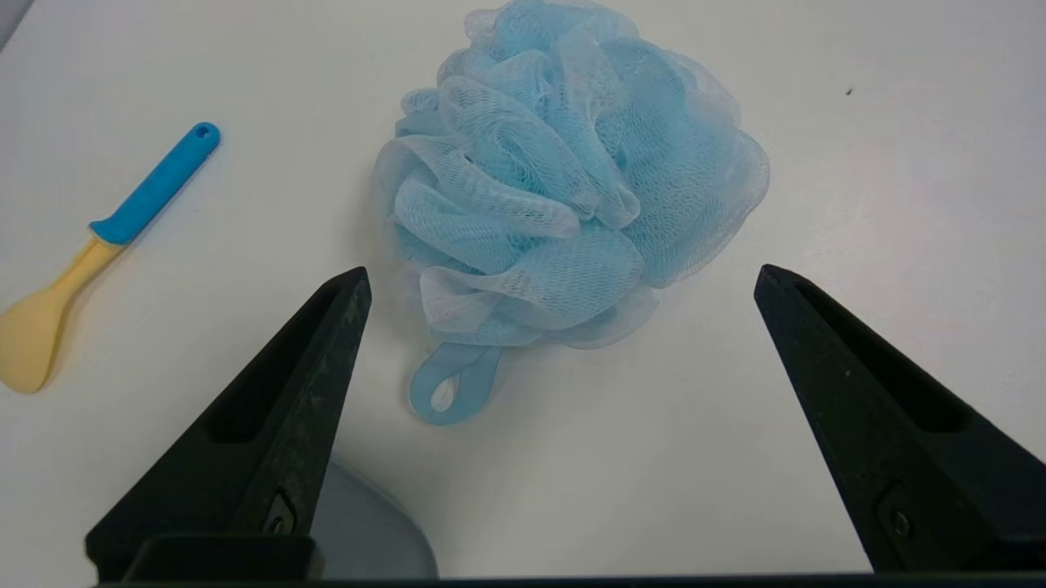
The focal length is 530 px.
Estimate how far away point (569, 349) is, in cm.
25.8
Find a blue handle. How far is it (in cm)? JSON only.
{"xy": [118, 229], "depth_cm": 26.9}
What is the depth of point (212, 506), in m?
0.064
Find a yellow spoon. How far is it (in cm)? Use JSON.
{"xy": [34, 317], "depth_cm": 27.3}
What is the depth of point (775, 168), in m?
0.251
